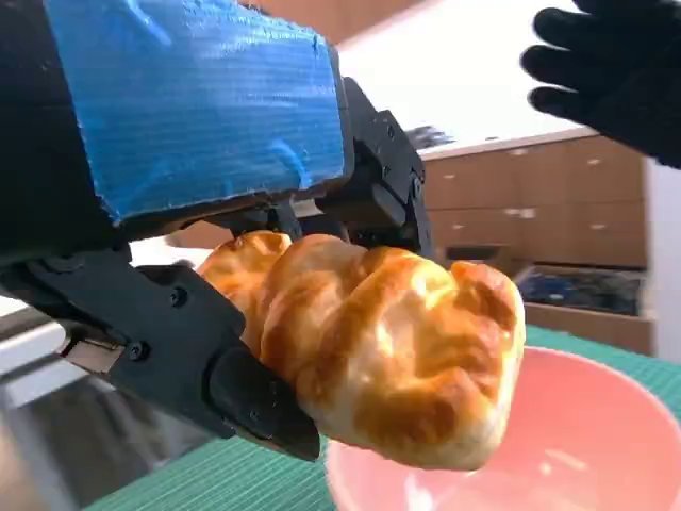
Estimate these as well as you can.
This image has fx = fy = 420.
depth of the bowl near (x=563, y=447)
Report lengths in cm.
29.5 cm
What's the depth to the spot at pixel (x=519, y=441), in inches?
12.5 in
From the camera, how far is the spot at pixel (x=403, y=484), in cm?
29.9 cm
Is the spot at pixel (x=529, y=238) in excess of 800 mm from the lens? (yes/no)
Yes
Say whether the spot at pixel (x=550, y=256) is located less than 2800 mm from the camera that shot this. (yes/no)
Yes
